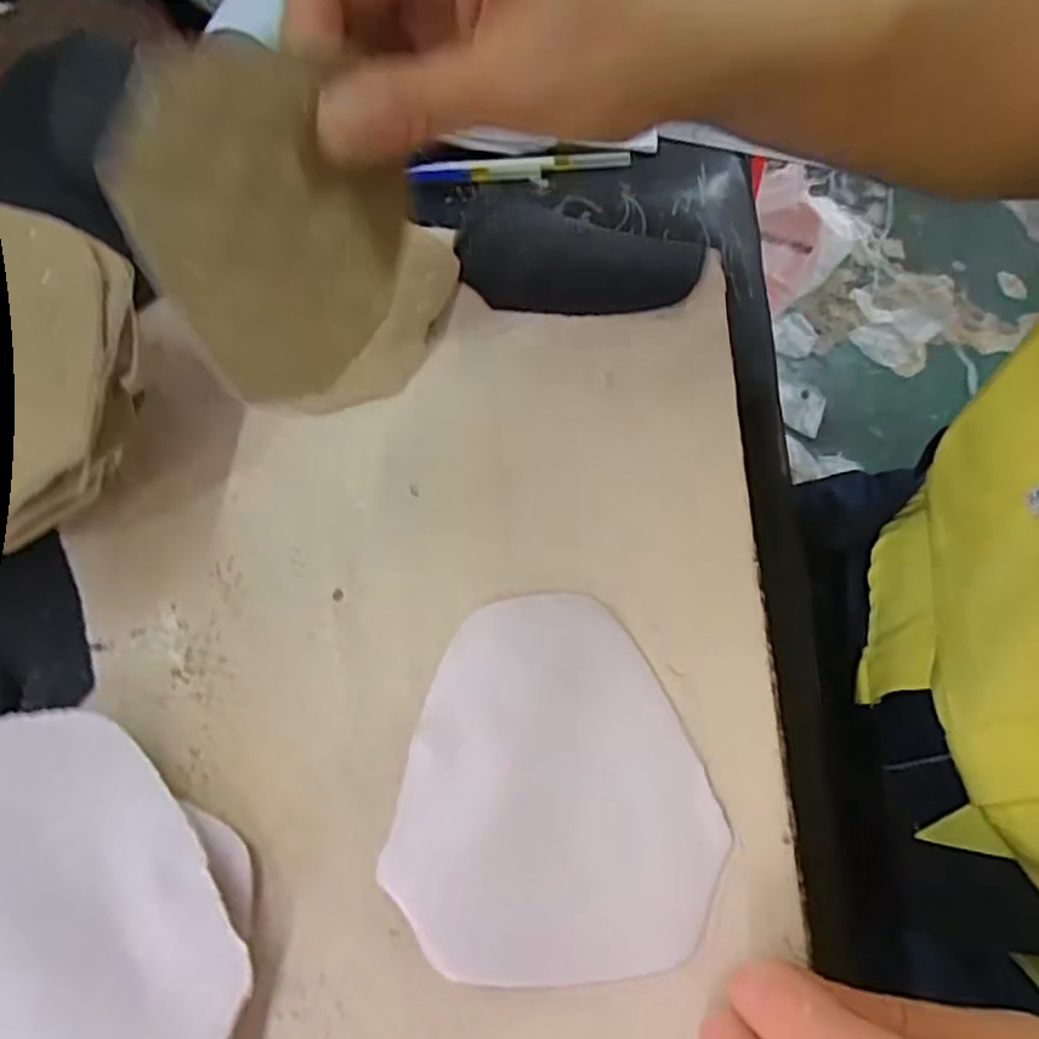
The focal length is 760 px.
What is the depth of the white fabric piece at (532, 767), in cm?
21.1
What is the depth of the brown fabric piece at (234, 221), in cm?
20.1
